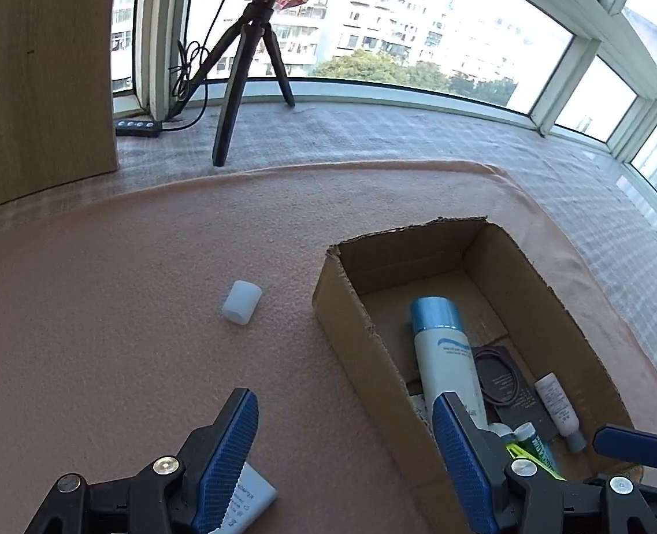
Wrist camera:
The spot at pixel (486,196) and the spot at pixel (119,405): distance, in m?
0.475 m
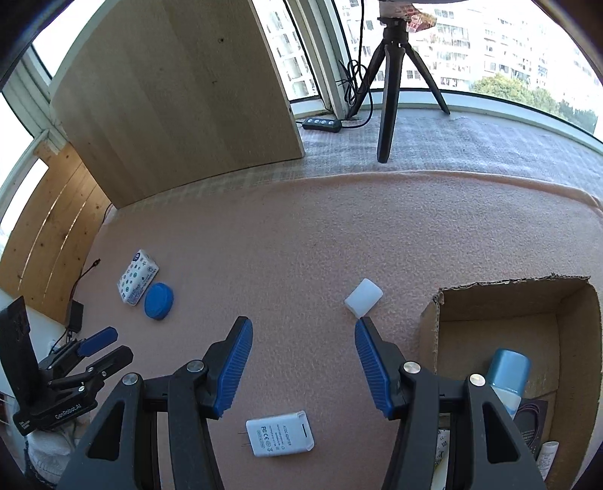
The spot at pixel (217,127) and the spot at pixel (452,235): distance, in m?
0.337 m
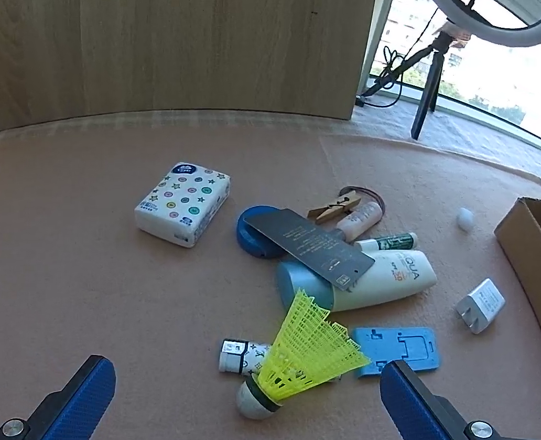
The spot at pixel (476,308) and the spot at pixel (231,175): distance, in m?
0.267 m
